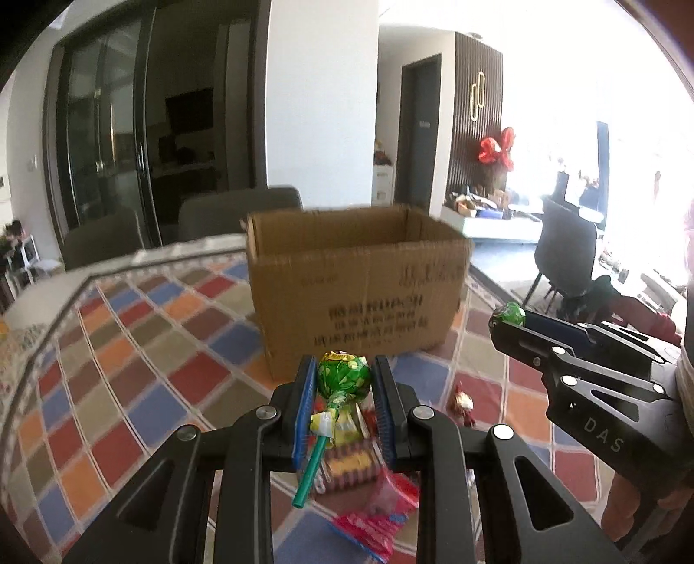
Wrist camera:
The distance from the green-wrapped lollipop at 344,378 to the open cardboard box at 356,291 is 0.14 metres.
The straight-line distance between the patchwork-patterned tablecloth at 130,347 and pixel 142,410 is 0.13 metres.
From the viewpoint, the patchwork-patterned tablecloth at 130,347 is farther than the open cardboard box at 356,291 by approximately 0.06 metres.
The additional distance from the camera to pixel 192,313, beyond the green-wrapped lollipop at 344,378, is 0.27 metres.
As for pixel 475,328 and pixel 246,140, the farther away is pixel 246,140.
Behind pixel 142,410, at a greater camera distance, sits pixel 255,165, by 1.00 metres.
